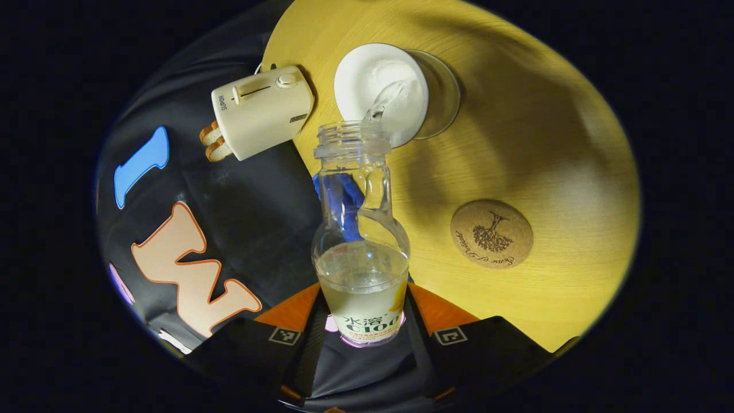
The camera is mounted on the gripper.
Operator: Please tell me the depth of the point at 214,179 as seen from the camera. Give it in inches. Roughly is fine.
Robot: 13 in
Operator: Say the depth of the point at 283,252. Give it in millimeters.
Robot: 422 mm
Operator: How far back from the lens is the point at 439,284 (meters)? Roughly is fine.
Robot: 0.30 m
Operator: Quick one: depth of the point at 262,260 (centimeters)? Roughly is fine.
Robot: 39 cm
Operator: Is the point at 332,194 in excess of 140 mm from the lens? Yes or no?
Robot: no
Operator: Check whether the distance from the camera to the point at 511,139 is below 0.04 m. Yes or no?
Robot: no
